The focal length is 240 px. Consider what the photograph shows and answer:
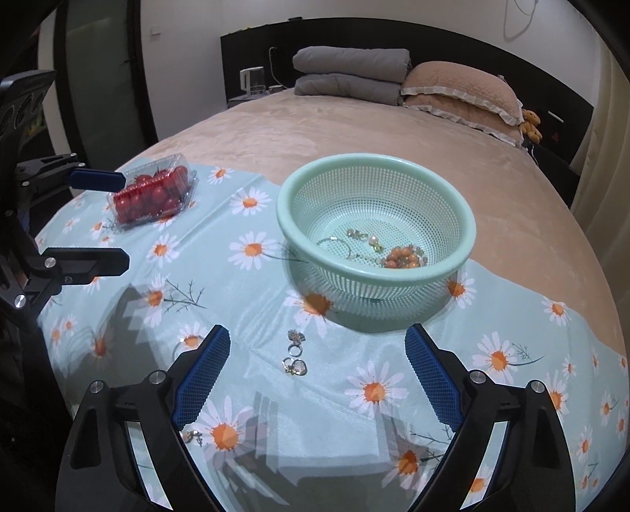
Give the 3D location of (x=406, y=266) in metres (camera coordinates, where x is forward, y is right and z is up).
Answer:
(0.254, 0.102, -0.005)

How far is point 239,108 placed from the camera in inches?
36.33

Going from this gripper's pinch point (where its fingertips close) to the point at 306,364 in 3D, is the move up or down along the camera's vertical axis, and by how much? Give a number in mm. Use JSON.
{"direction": "down", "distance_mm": 54}

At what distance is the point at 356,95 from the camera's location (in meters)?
1.05

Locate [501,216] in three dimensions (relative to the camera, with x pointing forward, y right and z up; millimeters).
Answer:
(344, 347, 83)

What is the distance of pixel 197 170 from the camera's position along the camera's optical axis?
43.3 cm

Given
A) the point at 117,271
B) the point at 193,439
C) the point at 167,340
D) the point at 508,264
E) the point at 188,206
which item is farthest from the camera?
the point at 188,206

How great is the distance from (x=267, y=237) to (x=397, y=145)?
446 millimetres

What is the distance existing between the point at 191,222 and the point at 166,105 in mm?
1843

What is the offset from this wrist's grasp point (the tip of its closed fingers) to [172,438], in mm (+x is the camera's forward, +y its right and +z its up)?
(-85, -40, -11)

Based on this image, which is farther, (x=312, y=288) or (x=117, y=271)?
(x=312, y=288)

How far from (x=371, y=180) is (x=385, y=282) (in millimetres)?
195

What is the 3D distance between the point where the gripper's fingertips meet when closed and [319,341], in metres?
0.09

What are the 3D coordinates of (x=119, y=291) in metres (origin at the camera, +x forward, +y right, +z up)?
(0.235, -0.248, -0.038)

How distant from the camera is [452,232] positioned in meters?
0.24

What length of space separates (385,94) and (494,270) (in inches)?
45.04

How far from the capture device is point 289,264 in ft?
0.90

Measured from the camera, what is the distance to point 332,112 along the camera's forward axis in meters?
0.76

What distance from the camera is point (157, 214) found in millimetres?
339

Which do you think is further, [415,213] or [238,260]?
[415,213]

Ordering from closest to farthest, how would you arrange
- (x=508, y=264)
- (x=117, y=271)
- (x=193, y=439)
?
(x=117, y=271), (x=193, y=439), (x=508, y=264)

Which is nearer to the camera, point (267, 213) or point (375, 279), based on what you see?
point (375, 279)

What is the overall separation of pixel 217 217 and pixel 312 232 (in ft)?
0.46

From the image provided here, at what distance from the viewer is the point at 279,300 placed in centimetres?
24.2

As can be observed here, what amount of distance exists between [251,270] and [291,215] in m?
0.09

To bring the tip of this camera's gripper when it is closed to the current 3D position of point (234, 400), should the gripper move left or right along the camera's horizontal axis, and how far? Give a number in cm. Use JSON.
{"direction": "left", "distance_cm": 6.8}

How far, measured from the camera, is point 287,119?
0.69m
